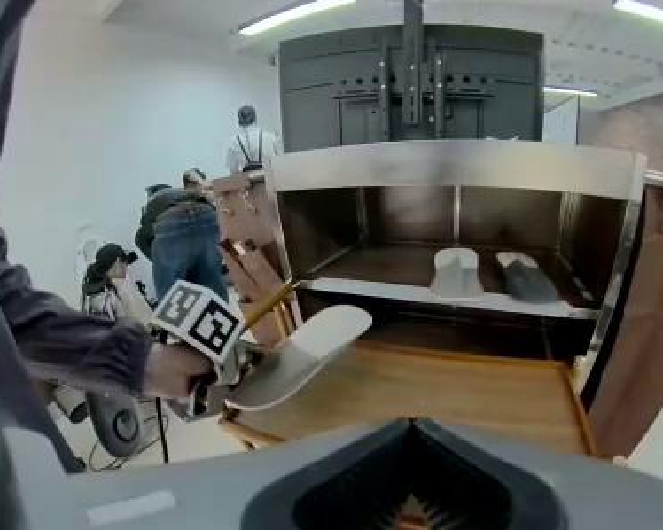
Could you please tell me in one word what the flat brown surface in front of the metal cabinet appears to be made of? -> Wood
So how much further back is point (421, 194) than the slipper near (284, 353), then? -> Approximately 394 mm.
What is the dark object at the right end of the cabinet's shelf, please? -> A dark grey slipper
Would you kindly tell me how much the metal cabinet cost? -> I can't tell from the photo.
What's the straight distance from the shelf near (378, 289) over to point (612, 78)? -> Approximately 5195 mm.
